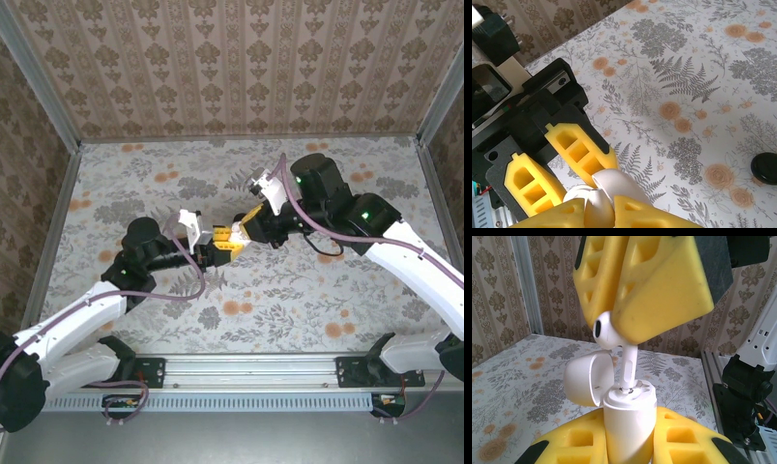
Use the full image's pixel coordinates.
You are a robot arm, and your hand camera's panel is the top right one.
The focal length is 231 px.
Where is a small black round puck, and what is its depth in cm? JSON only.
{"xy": [766, 167], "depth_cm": 33.6}
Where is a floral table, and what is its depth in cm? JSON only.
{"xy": [689, 85], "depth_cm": 46.4}
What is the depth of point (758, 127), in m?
0.39
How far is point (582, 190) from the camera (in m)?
0.11
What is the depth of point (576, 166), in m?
0.13
